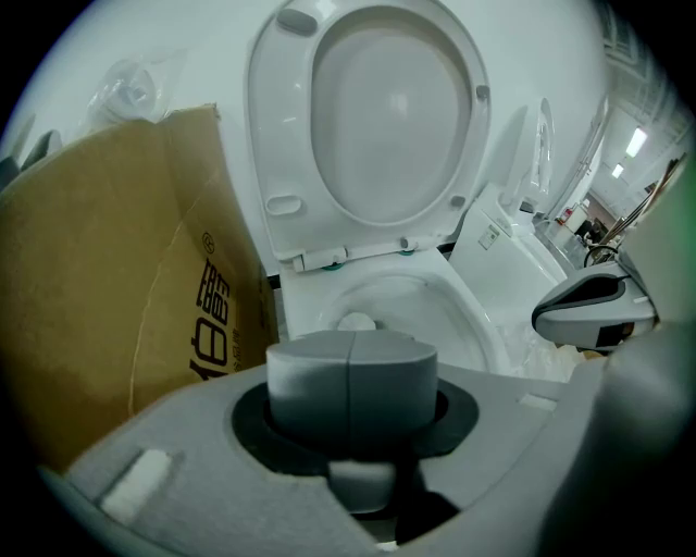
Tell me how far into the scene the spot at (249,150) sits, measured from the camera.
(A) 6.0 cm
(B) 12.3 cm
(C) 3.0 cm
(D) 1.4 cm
(B) 12.3 cm
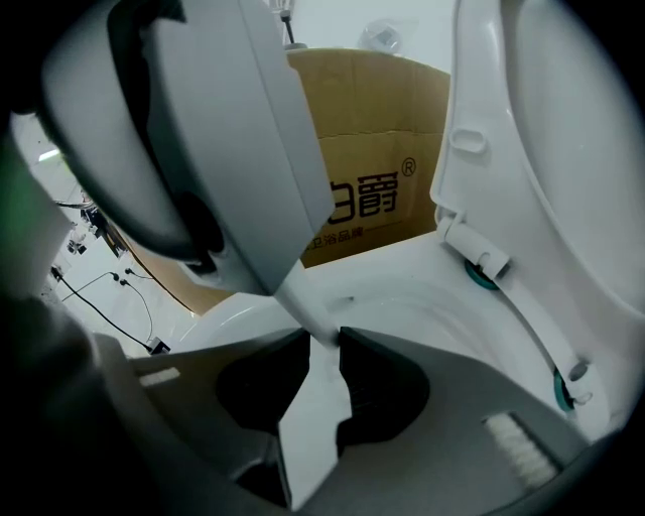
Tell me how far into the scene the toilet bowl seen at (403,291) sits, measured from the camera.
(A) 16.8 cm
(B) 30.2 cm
(A) 16.8 cm
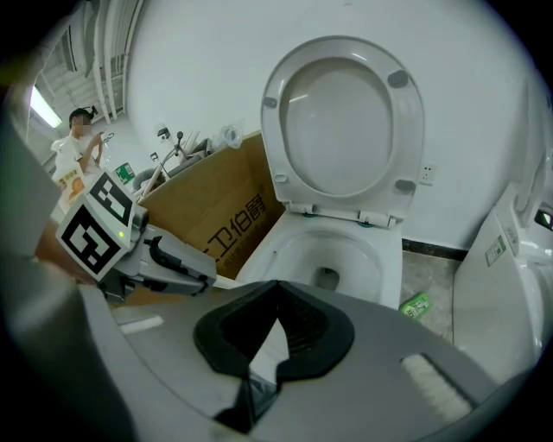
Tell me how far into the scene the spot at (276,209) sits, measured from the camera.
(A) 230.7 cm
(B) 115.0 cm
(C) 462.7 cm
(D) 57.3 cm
(D) 57.3 cm
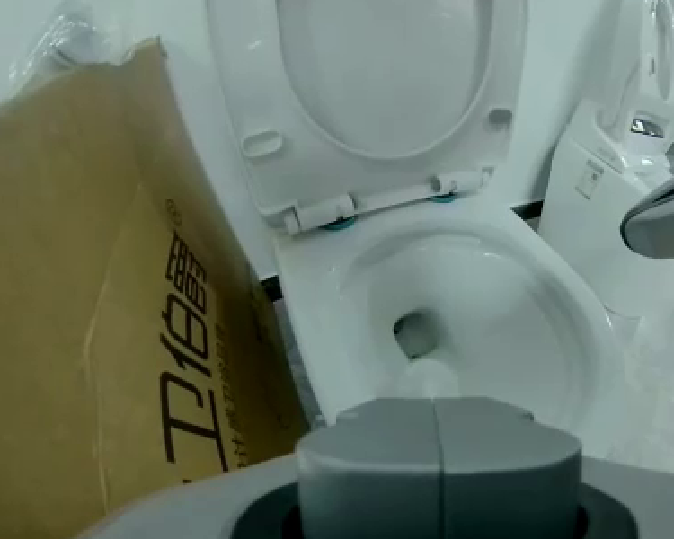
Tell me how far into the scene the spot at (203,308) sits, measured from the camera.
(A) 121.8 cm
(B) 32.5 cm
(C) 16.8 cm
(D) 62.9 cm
(B) 32.5 cm
